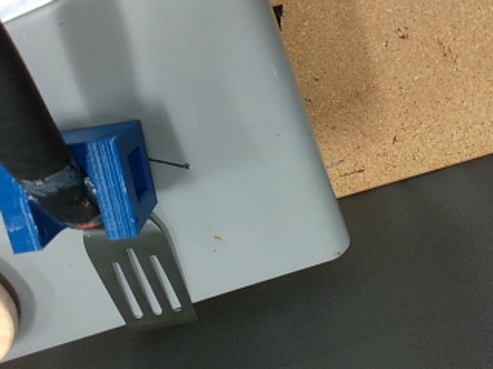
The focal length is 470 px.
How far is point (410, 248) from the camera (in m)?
0.460
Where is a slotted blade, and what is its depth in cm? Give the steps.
Location: (137, 269)
Edge pixels: (107, 288), (175, 261)
Span in pixels = √((175 − 107)² + (288 − 261)²) = 73 px
Real span ≈ 4.2 cm
Depth = focal length × real span / span in pixels = 470 × 4.2 / 73 = 27.0 cm
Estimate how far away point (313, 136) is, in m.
0.232
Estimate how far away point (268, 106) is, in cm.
21.2
